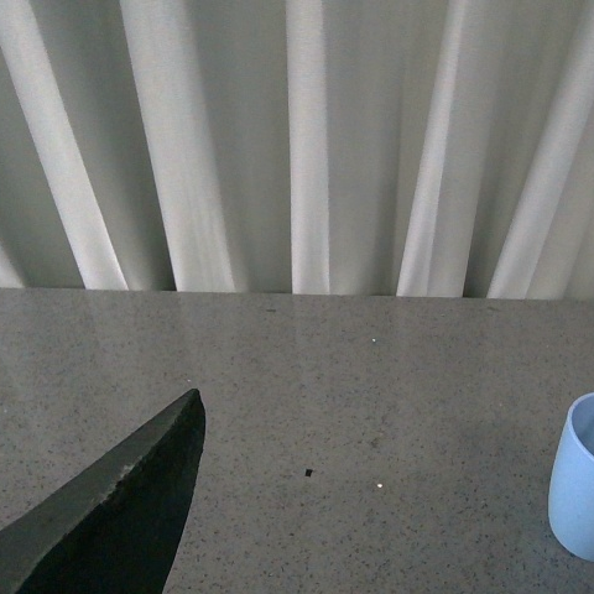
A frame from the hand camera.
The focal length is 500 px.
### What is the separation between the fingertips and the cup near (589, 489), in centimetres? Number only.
25.7

